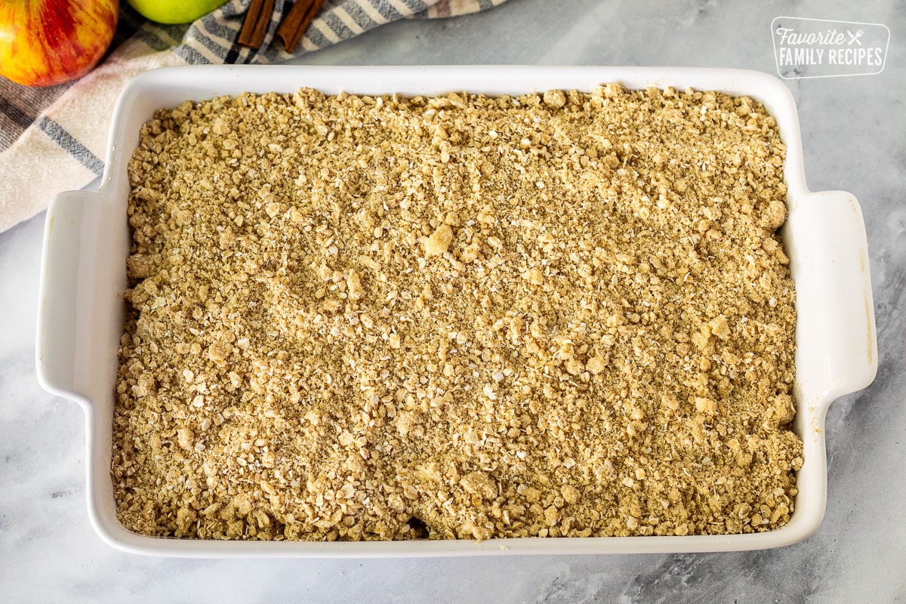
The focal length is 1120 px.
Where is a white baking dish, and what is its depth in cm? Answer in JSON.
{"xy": [107, 250], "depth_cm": 55.5}
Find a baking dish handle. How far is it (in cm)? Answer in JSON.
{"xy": [66, 294], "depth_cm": 53.0}
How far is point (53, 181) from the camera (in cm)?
64.1
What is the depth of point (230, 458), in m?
0.540
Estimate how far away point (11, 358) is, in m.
0.638
